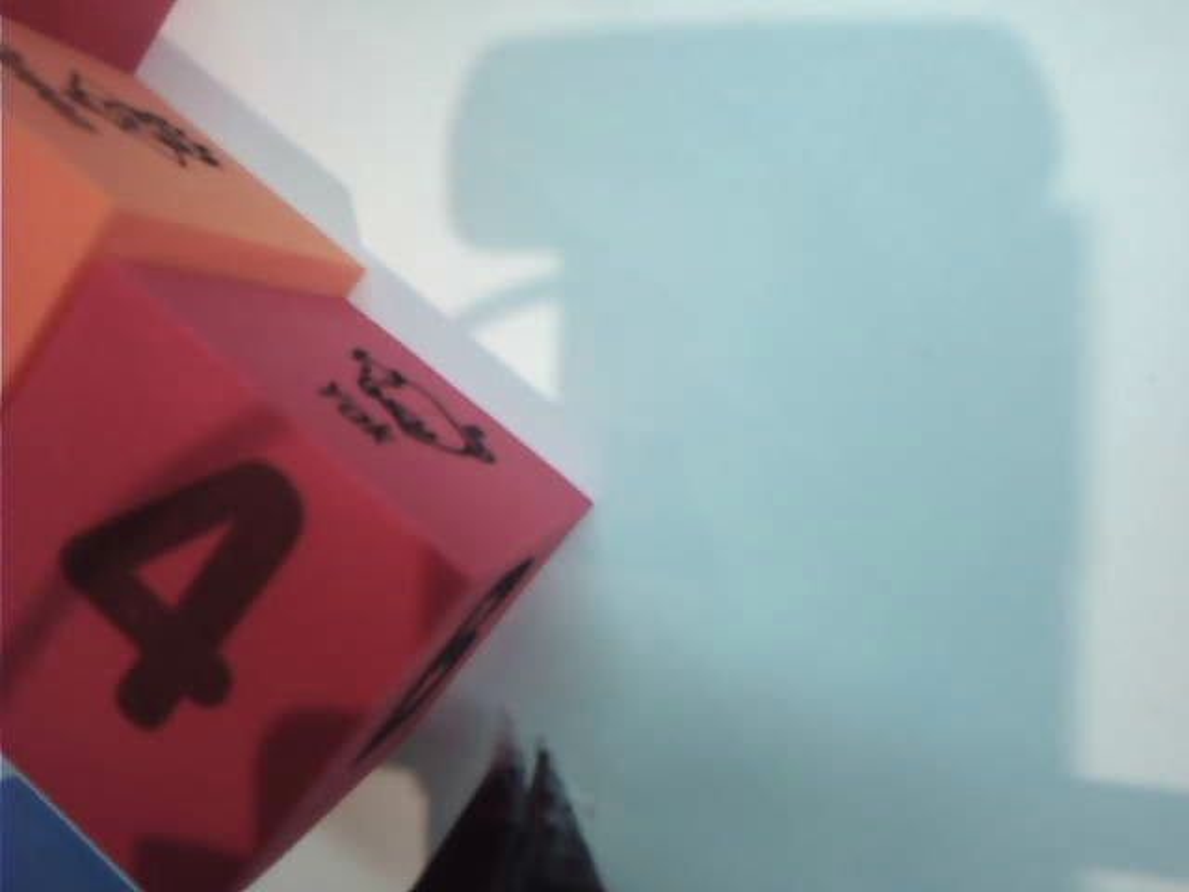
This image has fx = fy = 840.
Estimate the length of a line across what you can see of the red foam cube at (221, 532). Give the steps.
Actual size ≈ 6.9 cm
Edges: (26, 771), (385, 333)
Size in pixels = √((385 − 26)² + (771 − 333)²) = 566 px
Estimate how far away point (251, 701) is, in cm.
8.6
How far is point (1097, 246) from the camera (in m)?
0.111
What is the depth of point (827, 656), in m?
0.123
